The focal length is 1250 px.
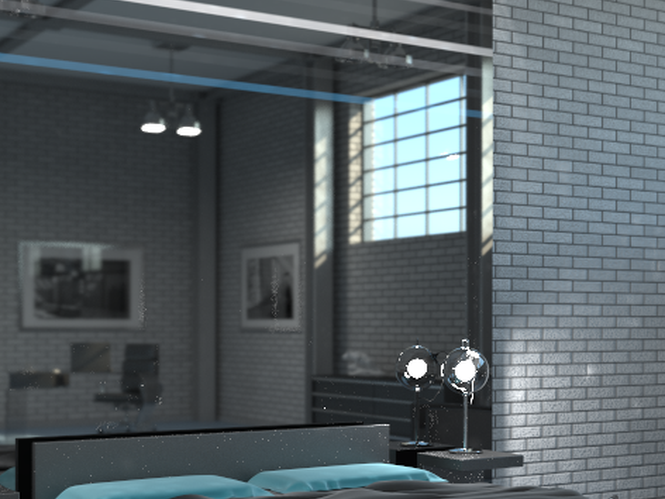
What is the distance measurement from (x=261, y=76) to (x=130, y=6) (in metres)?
0.72

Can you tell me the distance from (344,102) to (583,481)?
2.76 meters

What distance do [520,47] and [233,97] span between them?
1990 mm

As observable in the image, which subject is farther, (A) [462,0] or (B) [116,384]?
(A) [462,0]

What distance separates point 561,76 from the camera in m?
7.47

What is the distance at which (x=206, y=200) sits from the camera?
6099mm

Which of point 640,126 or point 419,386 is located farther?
point 640,126

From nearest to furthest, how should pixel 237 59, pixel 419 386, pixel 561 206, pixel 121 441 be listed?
pixel 121 441
pixel 237 59
pixel 419 386
pixel 561 206

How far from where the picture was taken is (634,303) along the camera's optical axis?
7.70m

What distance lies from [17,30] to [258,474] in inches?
89.7

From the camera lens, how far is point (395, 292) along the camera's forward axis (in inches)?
261

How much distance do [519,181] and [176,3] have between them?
7.59ft

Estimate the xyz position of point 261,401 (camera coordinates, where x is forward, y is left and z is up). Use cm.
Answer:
(619, 35, -75)

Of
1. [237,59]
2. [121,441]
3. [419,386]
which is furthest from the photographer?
[419,386]

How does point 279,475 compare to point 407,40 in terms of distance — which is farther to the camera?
point 407,40

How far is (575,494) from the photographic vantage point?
16.6ft

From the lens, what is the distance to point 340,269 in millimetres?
6456

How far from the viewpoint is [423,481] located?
5273mm

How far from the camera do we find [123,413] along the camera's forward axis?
582 centimetres

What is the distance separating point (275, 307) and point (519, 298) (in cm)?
168

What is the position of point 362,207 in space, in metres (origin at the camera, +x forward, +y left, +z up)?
(6.55, -0.16, 0.22)

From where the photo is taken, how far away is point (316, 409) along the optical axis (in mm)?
6342

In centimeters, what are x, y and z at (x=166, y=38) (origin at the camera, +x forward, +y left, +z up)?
(604, 78, 99)
